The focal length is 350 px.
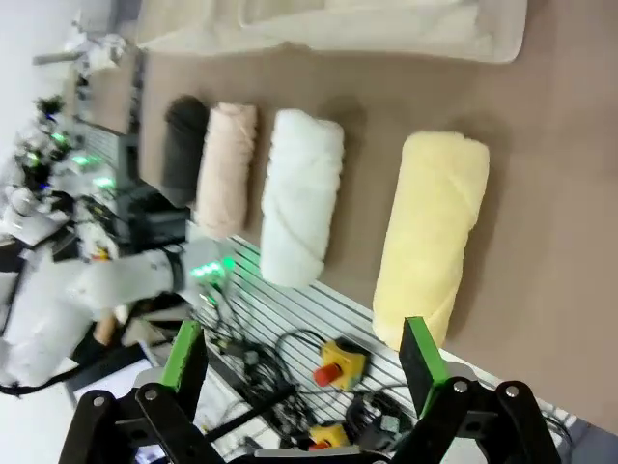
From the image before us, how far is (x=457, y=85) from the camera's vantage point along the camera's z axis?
1.014 feet

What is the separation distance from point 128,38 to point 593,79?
83.02 inches

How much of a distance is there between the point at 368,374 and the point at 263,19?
61.8 centimetres

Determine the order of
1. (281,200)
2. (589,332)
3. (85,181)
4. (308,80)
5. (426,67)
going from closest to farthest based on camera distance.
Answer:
(589,332)
(426,67)
(281,200)
(308,80)
(85,181)

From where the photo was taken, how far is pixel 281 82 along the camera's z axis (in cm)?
48.1

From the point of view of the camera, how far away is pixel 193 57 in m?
0.648

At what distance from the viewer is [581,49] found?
0.210 meters

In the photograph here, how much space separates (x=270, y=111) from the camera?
1.659 ft

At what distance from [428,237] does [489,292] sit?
10.4 centimetres

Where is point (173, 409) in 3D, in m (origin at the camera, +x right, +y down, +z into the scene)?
(-0.037, 0.046, 0.083)

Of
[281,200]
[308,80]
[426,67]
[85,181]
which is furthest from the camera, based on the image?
[85,181]

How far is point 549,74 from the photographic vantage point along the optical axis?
0.789ft

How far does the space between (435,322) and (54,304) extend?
76.2 cm

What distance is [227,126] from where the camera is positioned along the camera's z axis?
1.599 feet

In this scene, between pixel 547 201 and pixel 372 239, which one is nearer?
pixel 547 201

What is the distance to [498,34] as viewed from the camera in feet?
0.824

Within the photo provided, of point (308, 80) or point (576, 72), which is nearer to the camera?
point (576, 72)

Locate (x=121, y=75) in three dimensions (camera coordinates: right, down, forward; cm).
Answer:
(-106.3, -91.4, 163.0)

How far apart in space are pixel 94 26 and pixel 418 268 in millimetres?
5112

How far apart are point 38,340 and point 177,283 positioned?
397 mm

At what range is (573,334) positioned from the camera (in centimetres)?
26.4

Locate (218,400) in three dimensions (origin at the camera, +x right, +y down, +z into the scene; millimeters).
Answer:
(-307, 546, 1071)

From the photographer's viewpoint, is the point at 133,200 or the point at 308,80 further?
the point at 133,200
